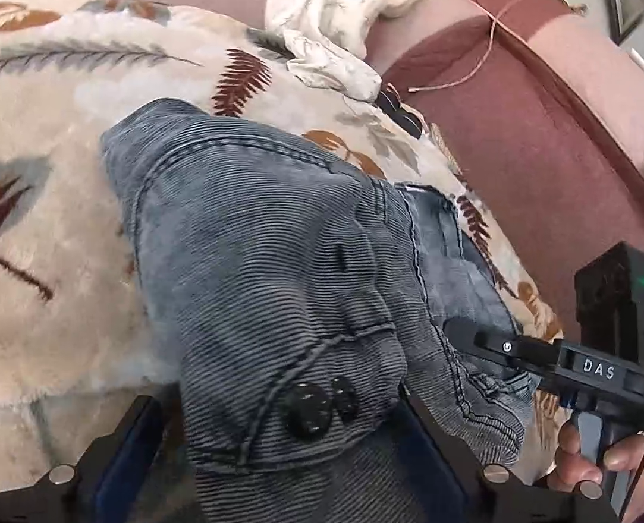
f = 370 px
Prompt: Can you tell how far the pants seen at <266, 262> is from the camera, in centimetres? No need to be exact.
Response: approximately 11 centimetres

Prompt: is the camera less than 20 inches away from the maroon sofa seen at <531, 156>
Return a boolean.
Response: false

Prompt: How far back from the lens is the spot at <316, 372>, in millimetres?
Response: approximately 97 millimetres

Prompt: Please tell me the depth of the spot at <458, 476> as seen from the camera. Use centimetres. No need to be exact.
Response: approximately 7 centimetres

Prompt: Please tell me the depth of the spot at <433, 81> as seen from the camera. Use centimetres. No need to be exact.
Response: approximately 78 centimetres

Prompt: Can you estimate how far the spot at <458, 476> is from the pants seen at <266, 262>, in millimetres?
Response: approximately 81 millimetres

